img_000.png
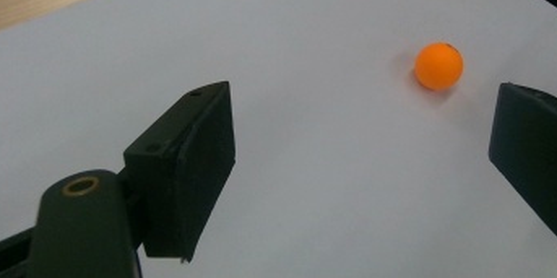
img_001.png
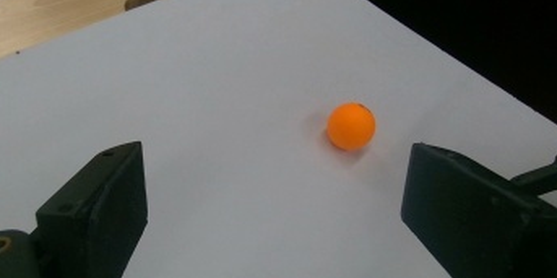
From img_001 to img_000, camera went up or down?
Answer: down
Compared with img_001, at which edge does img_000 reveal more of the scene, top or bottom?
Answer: bottom
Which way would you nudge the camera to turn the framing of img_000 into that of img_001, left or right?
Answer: right
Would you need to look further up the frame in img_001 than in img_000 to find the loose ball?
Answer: no
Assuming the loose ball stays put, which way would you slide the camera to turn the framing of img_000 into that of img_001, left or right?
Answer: right
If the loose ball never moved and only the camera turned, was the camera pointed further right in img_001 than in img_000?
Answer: yes
